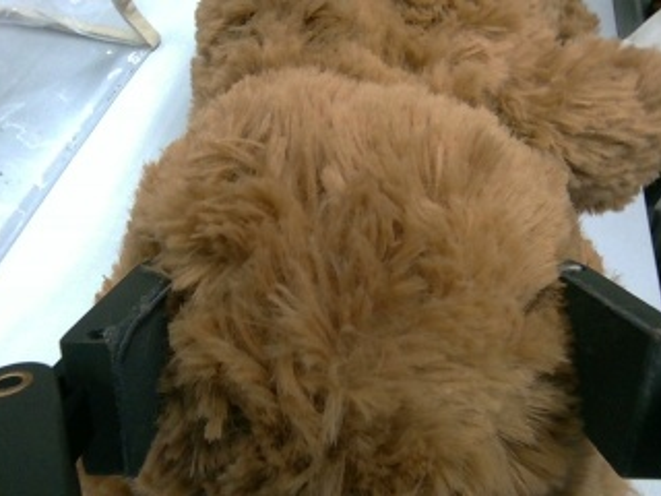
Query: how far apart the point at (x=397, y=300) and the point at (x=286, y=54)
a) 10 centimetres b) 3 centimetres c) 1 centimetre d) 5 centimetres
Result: a
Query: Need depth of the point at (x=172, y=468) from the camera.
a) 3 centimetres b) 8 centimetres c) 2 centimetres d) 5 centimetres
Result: b
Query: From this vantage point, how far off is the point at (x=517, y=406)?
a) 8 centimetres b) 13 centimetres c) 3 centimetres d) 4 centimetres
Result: a
